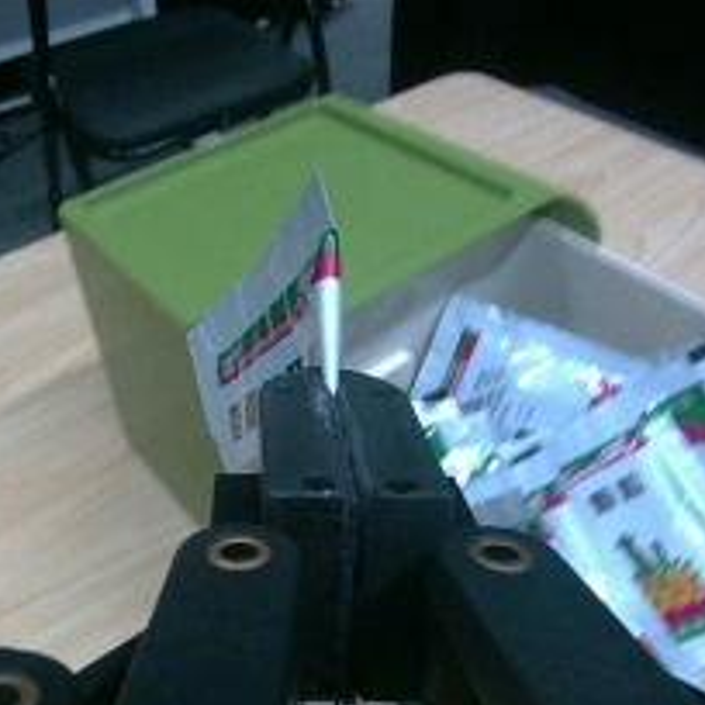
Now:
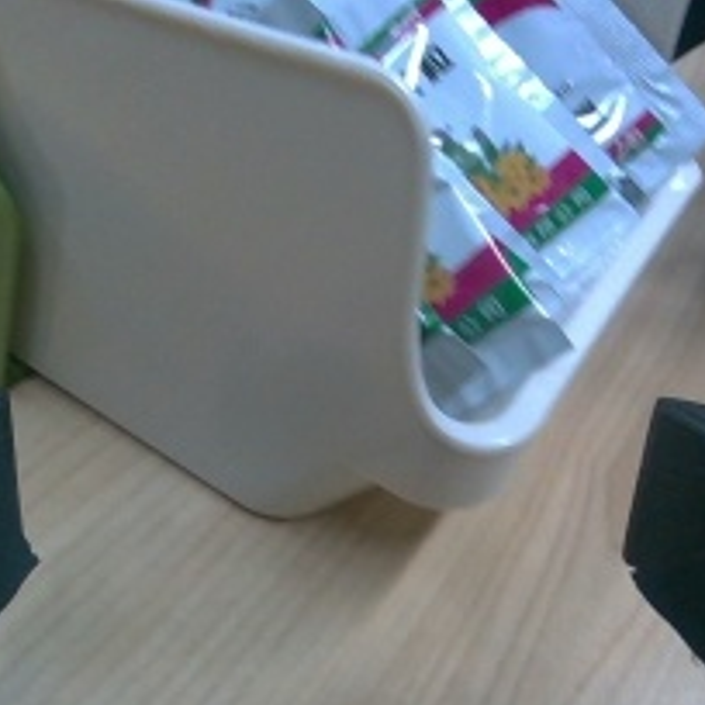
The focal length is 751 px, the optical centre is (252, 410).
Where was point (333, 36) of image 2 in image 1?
[548, 450]
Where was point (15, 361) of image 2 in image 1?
hidden
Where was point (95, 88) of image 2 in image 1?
hidden
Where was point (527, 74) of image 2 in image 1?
out of view
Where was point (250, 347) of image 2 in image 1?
hidden
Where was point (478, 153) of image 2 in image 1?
[652, 560]
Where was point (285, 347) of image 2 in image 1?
out of view
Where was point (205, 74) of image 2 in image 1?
hidden
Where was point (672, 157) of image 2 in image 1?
out of view
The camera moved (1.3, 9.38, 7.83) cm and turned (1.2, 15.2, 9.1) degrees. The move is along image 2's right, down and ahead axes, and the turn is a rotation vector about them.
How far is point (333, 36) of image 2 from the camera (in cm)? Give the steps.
In image 1: (548, 450)
Lens distortion: small
Corrected for the turn = (548, 450) rotated by (-1.2, -15.2, -9.1) degrees = (340, 434)
Disparity in y = 434 − 36 = 398 px
Pixels from centre = 434 − 410 = 24 px
Depth = (focal length × move down − pixels from centre × move ahead) ÷ disparity = (751 × 9.38 − 24 × 7.83) ÷ 398 = (7044.38 − 187.92) ÷ 398 = 6856.46 ÷ 398 = 17.2 cm
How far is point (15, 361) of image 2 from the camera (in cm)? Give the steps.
In image 1: hidden, so can't triangulate
Depth by eye ≈ 20.7 cm
